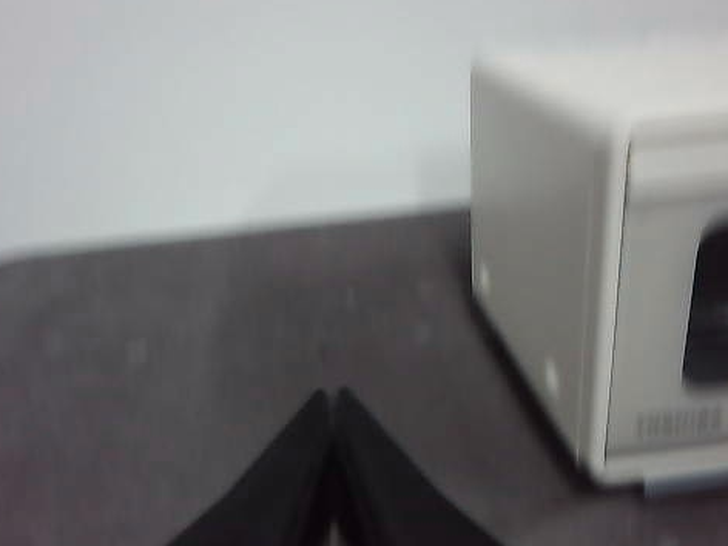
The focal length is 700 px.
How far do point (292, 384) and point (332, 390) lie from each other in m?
0.030

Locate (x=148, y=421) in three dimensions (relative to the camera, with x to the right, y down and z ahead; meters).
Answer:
(-0.140, 0.097, 0.455)

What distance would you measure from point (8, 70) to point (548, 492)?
59.9 cm

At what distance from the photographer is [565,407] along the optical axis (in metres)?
0.358

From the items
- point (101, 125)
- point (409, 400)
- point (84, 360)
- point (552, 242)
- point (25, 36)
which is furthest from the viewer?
point (101, 125)

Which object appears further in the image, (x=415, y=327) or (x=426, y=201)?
(x=426, y=201)

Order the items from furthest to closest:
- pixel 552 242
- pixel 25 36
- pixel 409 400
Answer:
1. pixel 25 36
2. pixel 409 400
3. pixel 552 242

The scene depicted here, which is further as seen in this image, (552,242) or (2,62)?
(2,62)

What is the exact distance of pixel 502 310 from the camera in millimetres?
454

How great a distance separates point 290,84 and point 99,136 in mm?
199

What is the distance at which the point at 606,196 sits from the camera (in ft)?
0.926

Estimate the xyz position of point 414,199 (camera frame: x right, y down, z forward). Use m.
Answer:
(0.055, -0.080, 0.763)

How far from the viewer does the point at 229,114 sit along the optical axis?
69.6 centimetres

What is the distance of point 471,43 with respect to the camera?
69.4 cm

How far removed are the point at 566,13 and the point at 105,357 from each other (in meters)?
0.536

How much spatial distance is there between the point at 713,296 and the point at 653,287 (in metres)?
0.028

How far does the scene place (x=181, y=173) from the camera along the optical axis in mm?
716

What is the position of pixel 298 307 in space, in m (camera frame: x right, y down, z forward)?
(-0.055, 0.029, 0.585)

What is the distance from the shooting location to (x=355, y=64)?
27.12 inches

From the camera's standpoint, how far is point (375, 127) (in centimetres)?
72.1

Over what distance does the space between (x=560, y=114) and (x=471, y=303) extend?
0.272 meters

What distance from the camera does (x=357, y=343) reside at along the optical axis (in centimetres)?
52.8

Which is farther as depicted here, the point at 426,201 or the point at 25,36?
the point at 426,201
